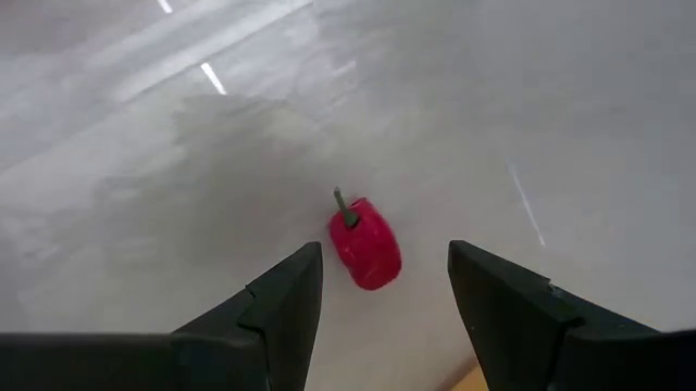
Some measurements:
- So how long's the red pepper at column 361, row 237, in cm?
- Best guess, 4.3 centimetres.
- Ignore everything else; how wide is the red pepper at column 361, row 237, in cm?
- 2.1 centimetres wide.
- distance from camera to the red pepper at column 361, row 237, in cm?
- Roughly 12.9 centimetres from the viewpoint.
